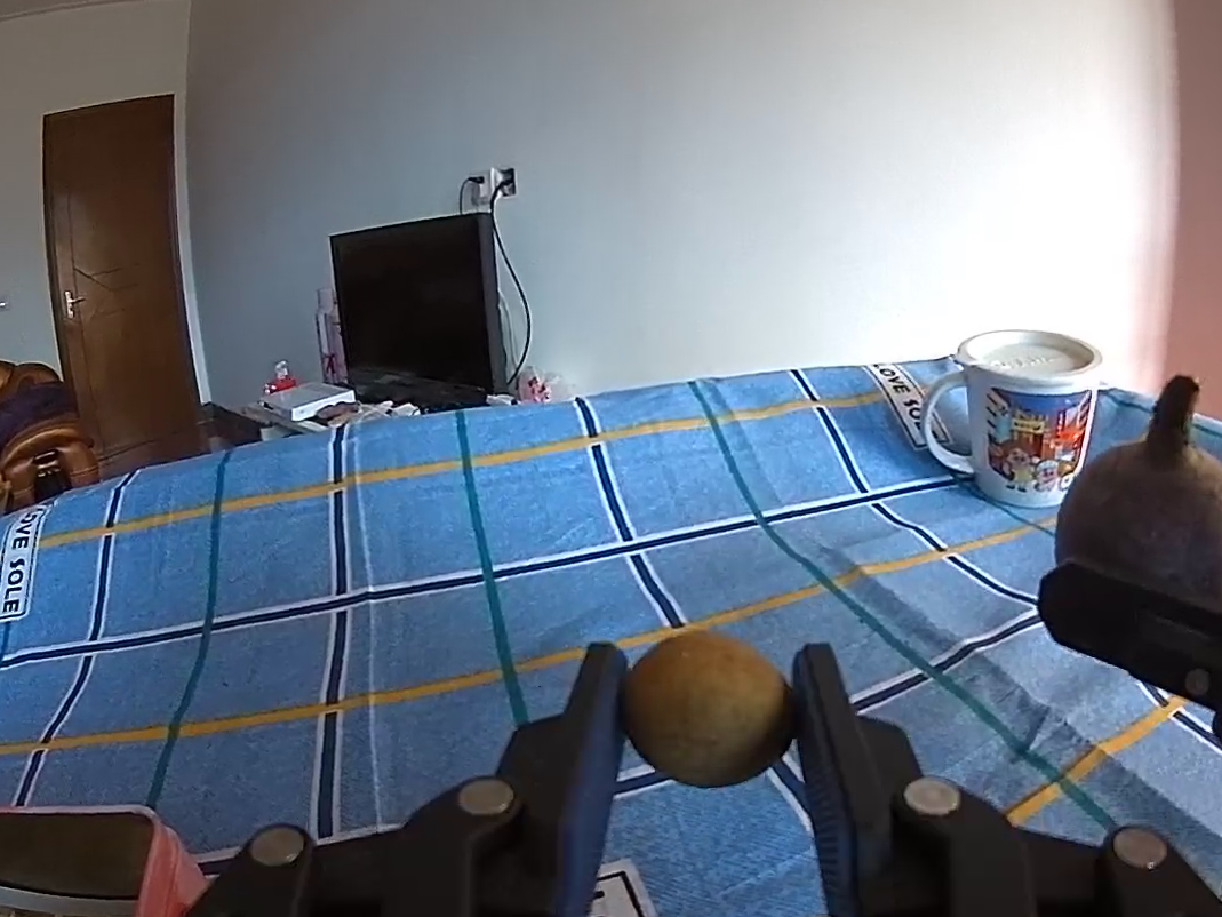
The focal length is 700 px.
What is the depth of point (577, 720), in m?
0.095
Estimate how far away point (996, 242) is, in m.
1.038
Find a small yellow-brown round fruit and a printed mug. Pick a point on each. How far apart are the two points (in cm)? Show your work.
Small yellow-brown round fruit: at (705, 709), depth ≈ 10.3 cm
Printed mug: at (1029, 384), depth ≈ 37.5 cm
Offset in the image plane ≈ 21.0 cm
Depth offset = 37.5 - 10.3 = 27.2 cm
Straight-line distance = √(offset in the image plane² + depth offset²) = √(21.0² + 27.2²) = 34.4 cm
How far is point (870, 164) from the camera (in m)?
1.106
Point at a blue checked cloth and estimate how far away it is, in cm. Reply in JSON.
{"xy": [318, 632], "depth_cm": 29.2}
